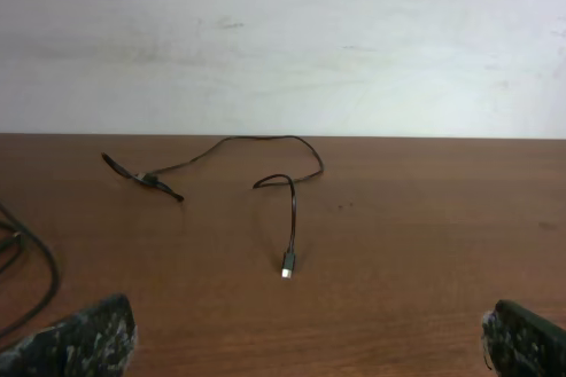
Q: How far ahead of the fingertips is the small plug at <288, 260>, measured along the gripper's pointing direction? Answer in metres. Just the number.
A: 0.217
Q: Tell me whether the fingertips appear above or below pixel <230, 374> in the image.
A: above
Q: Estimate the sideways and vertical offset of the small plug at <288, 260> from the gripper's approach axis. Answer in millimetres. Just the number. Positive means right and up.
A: -29, -149
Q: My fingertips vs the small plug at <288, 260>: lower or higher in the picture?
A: lower
